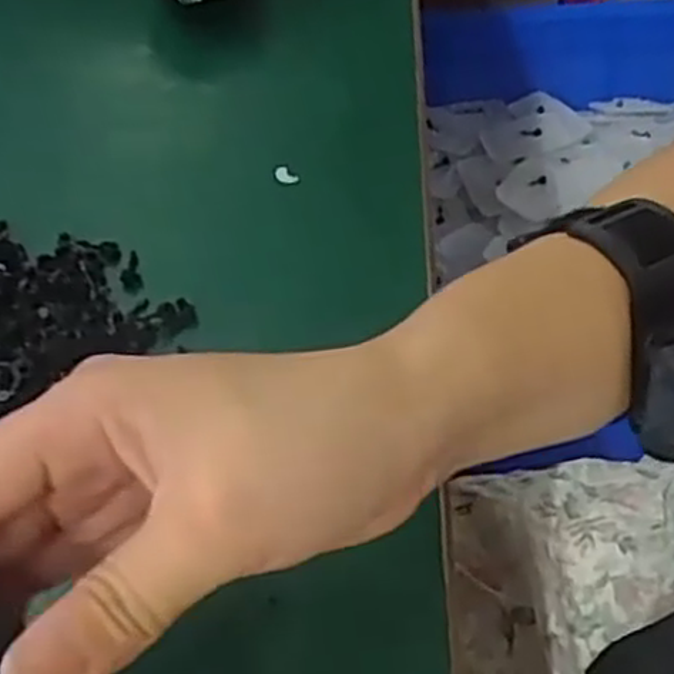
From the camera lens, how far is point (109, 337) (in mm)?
345

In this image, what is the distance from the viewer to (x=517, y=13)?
2.478 ft

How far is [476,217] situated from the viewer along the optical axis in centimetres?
72.3

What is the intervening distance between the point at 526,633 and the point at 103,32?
0.334 metres

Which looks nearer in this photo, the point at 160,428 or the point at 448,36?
the point at 160,428

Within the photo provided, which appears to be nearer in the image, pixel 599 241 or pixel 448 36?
pixel 599 241

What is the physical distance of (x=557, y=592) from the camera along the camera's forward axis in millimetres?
391

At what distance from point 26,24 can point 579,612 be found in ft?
1.209

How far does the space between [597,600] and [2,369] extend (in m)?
0.246

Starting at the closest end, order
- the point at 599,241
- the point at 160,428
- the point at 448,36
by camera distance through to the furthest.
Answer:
the point at 160,428 → the point at 599,241 → the point at 448,36

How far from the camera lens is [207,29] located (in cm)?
44.7

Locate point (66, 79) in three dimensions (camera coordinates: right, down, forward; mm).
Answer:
(-122, -118, 460)

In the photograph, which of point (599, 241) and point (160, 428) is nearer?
point (160, 428)

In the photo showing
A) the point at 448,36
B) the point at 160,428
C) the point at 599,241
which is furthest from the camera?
the point at 448,36

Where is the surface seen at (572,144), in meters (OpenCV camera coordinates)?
(0.189, -0.155, 0.754)

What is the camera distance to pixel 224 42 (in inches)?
17.66

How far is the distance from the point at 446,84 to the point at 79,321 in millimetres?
524

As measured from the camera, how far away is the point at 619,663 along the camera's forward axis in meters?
0.341

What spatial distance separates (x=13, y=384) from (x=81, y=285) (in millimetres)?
52

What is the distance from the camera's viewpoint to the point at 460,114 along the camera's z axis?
2.570 feet

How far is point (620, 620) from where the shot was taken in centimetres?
38.1

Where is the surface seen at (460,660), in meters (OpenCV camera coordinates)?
(0.052, 0.136, 0.398)

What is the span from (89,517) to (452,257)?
473mm
